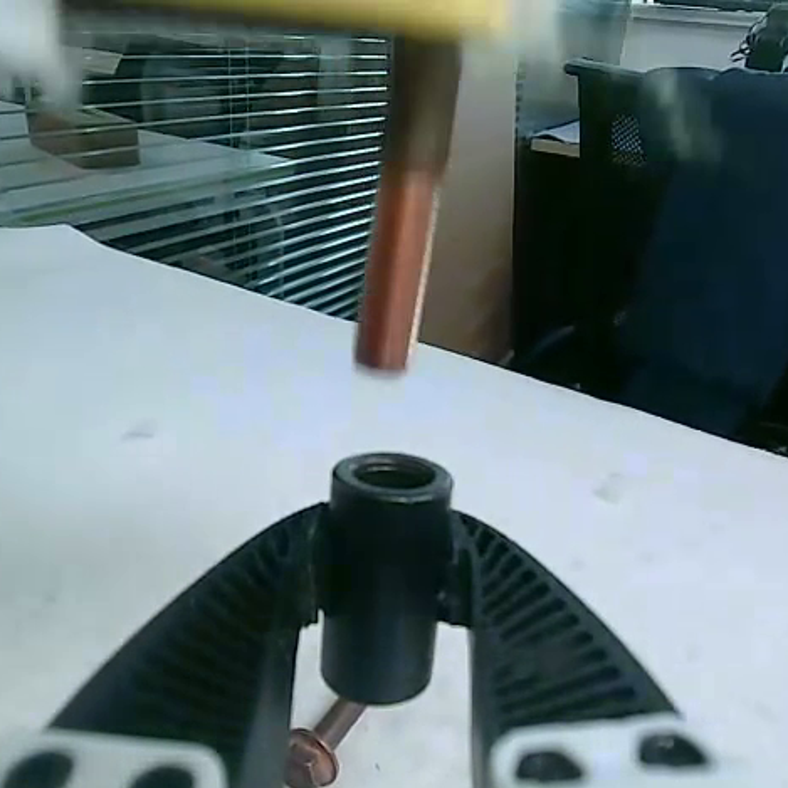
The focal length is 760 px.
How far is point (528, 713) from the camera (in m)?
0.08
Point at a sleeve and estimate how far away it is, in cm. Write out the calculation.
Location: (383, 573)
Edges: (370, 705), (391, 452)
Size in pixels = sqrt((391 - 370)^2 + (705 - 452)^2) = 254 px
Real size ≈ 4.1 cm
Depth = focal length * real size / size in pixels = 760 * 4.1 / 254 = 12.3 cm
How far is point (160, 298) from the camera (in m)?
0.62
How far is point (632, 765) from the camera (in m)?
0.08
